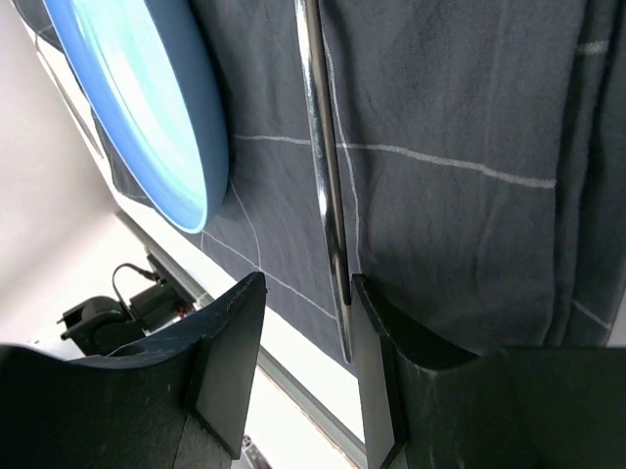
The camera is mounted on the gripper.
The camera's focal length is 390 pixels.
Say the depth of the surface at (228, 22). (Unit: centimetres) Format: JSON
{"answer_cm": 14.1}
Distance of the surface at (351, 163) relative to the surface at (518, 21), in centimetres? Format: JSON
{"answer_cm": 6.5}
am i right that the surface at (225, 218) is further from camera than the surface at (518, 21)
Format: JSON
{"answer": true}
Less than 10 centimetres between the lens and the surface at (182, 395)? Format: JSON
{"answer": true}
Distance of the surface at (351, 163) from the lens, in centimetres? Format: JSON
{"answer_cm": 12.6}
